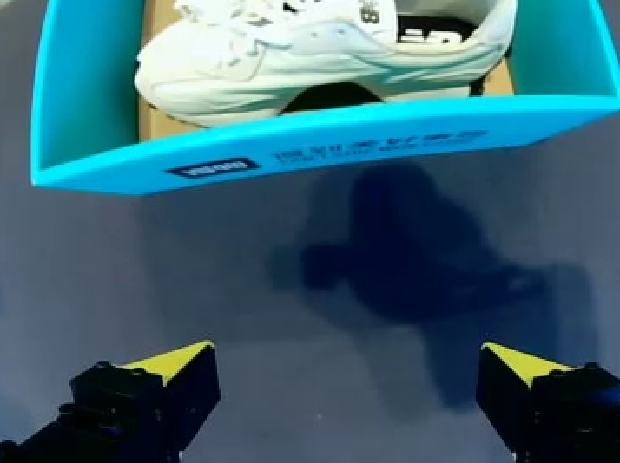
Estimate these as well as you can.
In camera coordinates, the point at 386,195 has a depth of 0.299 metres.
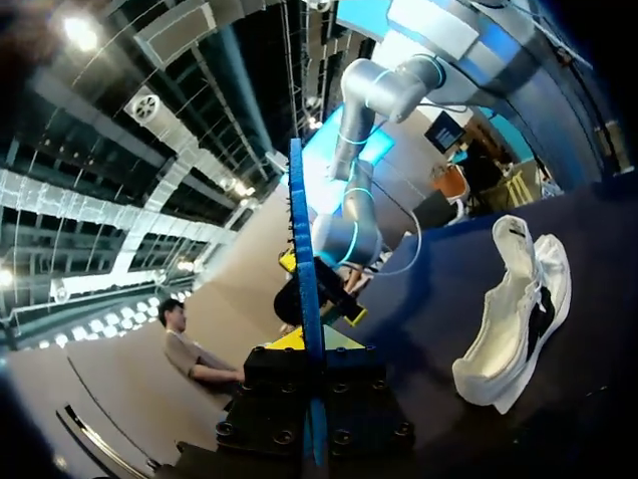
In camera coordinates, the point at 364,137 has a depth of 0.542 metres.
